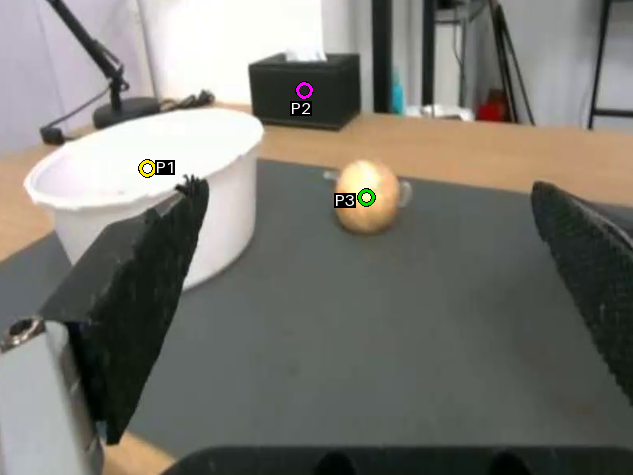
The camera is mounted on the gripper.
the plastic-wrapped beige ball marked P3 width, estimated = 3.0 inches.
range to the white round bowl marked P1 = 19.8 inches.
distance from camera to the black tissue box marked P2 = 29.6 inches.
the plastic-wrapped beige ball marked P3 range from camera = 16.9 inches.
